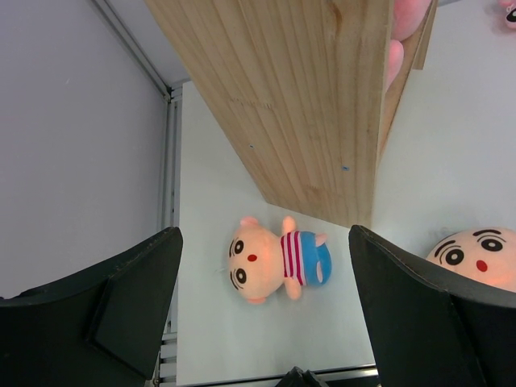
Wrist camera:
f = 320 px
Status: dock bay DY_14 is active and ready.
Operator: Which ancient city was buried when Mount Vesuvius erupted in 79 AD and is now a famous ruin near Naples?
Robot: The city was Pompeii.
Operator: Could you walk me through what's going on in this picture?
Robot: Two dark gripper fingers reach in over a pale surface where a plush toy with a round face and a striped outfit is lying on its side. A wooden structure with pink toy parts showing at its edge rises behind it, and another toy face with dark-ringed eyes is partly hidden at the right.
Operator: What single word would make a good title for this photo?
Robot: Plushies
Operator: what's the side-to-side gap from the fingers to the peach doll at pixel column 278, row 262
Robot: Probably 0.023m right.
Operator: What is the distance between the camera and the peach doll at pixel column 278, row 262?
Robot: Approximately 0.483m.
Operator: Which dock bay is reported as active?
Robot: The active dock bay is DY_14.
